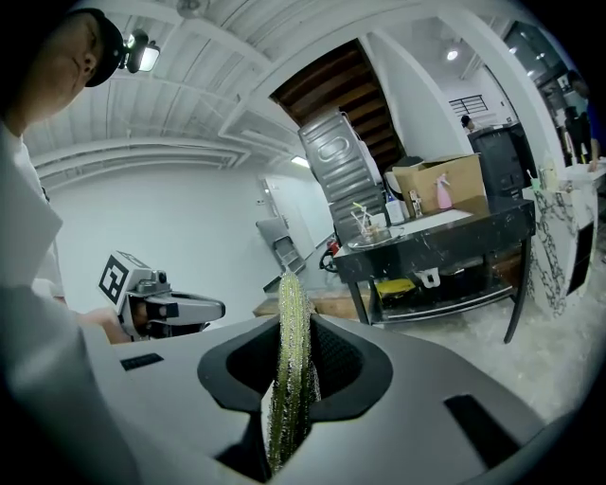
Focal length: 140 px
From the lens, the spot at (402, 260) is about 0.53 m away.
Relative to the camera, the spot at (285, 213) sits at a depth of 3.11 m.
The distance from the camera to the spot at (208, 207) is 1.82 m.
